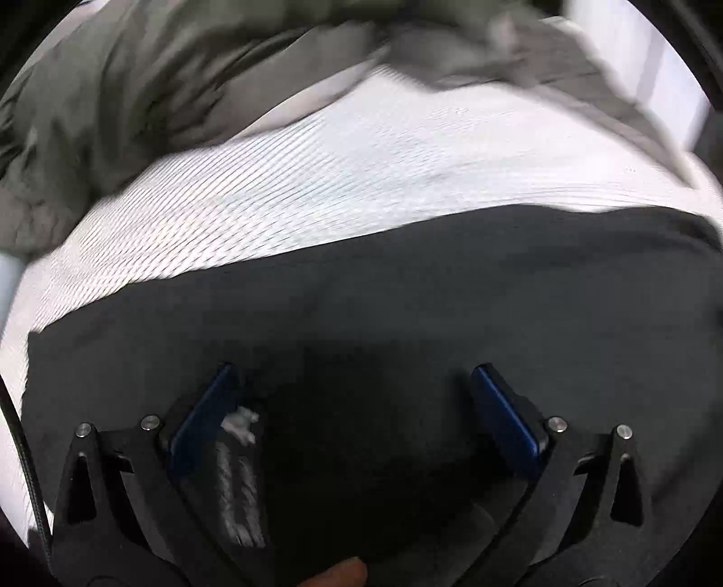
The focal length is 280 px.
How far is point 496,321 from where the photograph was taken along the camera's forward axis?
0.442 ft

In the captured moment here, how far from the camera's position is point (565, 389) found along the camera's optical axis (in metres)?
0.11

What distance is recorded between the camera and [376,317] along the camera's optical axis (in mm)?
139

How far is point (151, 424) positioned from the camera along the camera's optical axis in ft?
0.20

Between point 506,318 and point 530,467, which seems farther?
point 506,318

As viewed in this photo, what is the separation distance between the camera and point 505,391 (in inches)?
3.28

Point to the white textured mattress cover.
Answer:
[362, 172]

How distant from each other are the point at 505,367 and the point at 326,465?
9.7 centimetres

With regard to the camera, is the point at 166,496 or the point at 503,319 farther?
the point at 503,319

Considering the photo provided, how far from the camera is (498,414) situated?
8.1 centimetres

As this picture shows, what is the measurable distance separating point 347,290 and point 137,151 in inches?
13.57

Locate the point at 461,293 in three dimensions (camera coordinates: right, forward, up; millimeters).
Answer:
(58, 145, 1)

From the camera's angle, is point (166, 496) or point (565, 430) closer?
point (166, 496)

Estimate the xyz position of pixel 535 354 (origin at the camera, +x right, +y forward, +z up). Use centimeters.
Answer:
(9.6, 12.4, -3.1)

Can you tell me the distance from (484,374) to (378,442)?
52 mm

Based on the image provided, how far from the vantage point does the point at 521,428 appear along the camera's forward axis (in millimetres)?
65

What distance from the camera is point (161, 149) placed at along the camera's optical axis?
253mm

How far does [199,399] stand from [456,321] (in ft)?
0.40
